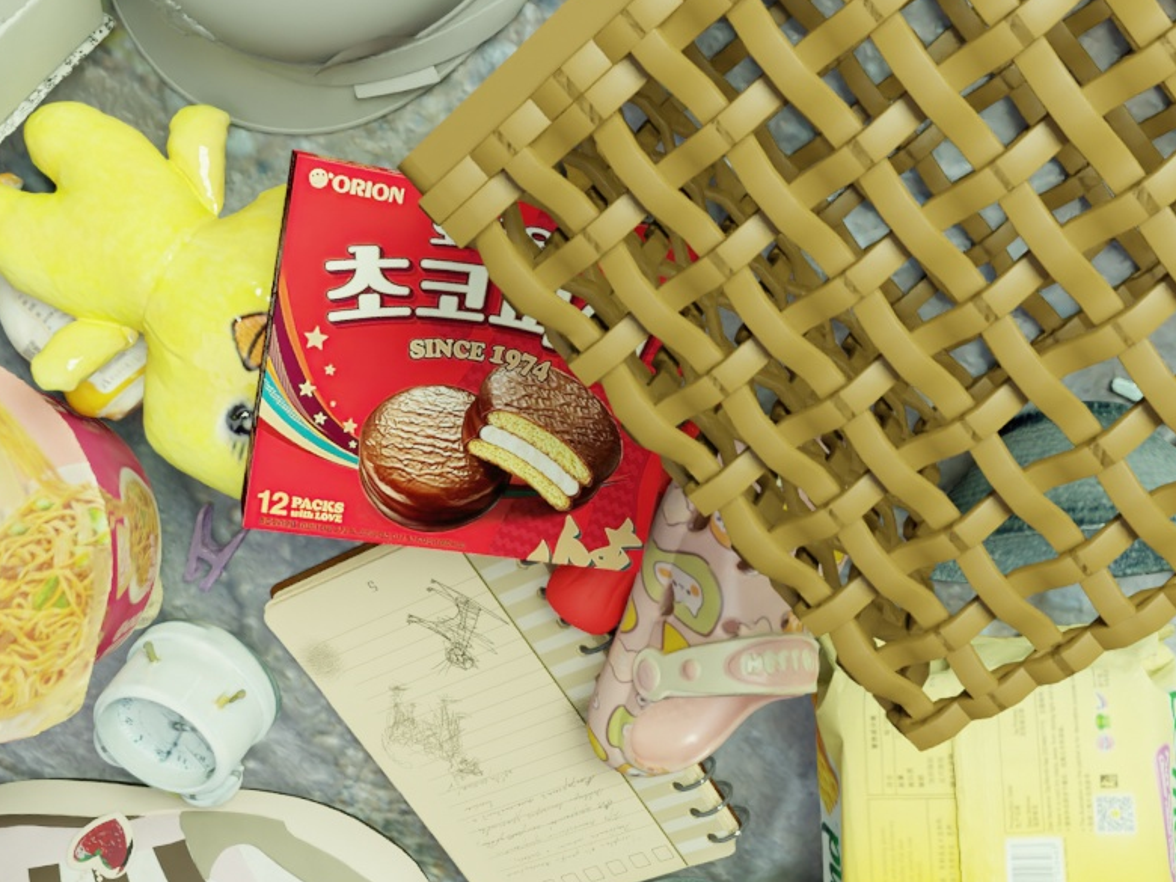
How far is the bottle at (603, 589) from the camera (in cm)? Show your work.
Edges: (685, 422), (594, 637)
Actual span ≈ 10.1 cm
Span in the image = √((685 - 594)² + (637 - 422)²) = 233 px
Focal length ≈ 1380 px
Distance = focal length · actual span / span in the image = 1380 · 10.1 / 233 = 59.8 cm
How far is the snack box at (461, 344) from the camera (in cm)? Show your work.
Edges: (256, 418), (667, 479)
Actual span ≈ 15.7 cm
Span in the image = √((667 - 256)² + (479 - 418)²) = 416 px
Distance = focal length · actual span / span in the image = 1380 · 15.7 / 416 = 52.1 cm
